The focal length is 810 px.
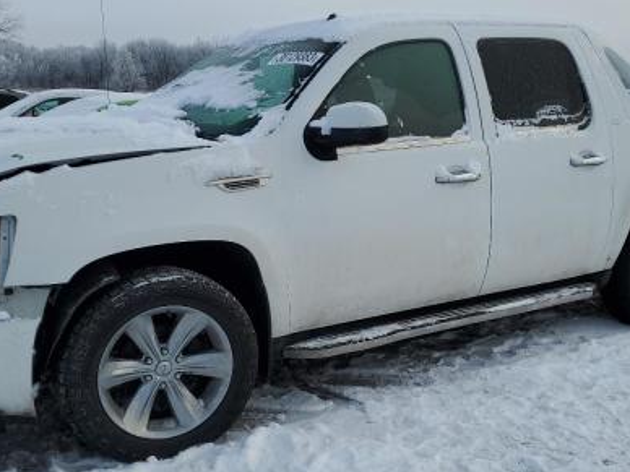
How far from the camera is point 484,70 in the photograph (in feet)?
13.6

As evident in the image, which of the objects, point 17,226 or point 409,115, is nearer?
point 17,226

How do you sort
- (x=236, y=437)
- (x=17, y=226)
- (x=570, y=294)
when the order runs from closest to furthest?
(x=17, y=226), (x=236, y=437), (x=570, y=294)

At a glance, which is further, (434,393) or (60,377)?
(434,393)

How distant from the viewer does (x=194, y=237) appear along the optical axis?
128 inches

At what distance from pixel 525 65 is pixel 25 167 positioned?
2.64 metres

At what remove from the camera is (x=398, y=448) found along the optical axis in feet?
10.9

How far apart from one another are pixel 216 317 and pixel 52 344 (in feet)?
2.12

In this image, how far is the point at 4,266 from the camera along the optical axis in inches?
117

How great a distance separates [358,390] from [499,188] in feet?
4.05

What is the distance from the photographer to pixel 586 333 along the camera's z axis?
4.91 m

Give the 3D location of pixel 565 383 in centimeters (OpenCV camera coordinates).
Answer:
(127, 75, 402)

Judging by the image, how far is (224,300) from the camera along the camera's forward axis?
10.9 ft

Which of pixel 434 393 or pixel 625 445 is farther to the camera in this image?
pixel 434 393

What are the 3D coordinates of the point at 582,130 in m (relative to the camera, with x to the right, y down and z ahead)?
(1.47, -0.58, 4.44)

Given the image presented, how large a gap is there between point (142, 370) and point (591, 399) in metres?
2.13

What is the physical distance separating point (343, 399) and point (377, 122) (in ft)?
4.54

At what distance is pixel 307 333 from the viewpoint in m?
3.67

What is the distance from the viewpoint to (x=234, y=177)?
3.34 m

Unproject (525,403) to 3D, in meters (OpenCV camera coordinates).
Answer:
(1.00, 0.80, 3.79)

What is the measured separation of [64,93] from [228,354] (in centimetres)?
1096

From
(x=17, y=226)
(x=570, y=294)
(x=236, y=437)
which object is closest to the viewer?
(x=17, y=226)

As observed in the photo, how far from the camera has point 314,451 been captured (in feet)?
10.8
